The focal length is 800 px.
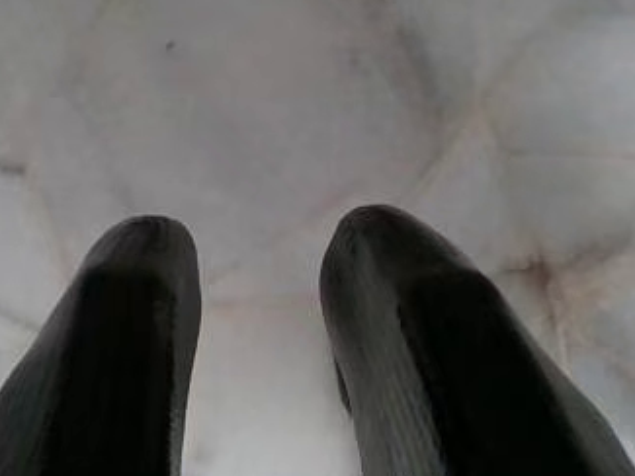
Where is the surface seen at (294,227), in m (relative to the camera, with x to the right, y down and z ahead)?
(-0.022, -0.010, 0.707)

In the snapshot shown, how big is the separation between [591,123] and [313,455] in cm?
36.8

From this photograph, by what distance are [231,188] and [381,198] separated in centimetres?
13.2

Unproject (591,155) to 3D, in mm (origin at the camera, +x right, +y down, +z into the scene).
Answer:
(227, -71, 702)

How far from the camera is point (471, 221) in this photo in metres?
0.703

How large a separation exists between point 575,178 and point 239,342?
0.318 metres

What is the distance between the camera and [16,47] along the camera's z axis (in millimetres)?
707

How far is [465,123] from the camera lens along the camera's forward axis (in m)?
0.706

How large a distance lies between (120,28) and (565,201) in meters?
0.420

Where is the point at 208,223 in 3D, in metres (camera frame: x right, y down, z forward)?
(-0.099, -0.013, 0.707)

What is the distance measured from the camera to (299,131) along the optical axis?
707 mm

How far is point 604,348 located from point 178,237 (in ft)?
2.019

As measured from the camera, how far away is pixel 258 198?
27.85 inches

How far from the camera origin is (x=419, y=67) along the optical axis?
0.707m

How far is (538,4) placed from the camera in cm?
70.7

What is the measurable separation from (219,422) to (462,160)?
31.0 centimetres

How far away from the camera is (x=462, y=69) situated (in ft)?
2.318

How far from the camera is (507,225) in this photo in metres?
0.701
